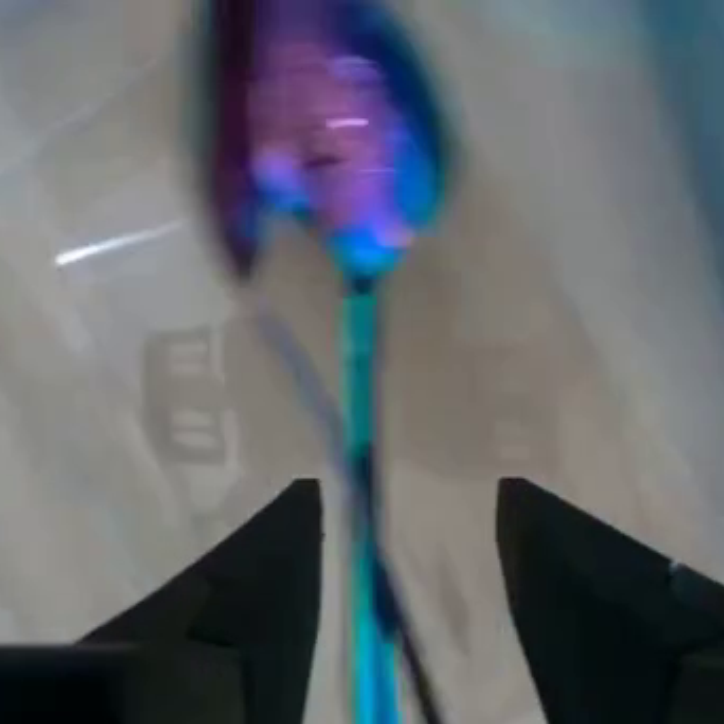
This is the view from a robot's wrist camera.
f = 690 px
1. Which way is the rainbow iridescent spoon from the fingertips, left or right, and how far? Answer in cm. Positive means right.
-1.6
2. Given the gripper's current pointing direction, how far ahead of the fingertips is the rainbow iridescent spoon? Answer in cm.
3.9
3. Compute the up-down displacement of the rainbow iridescent spoon from the gripper's pointing axis in the gripper frame. Answer in cm. Use signs: + is down.
-5.6
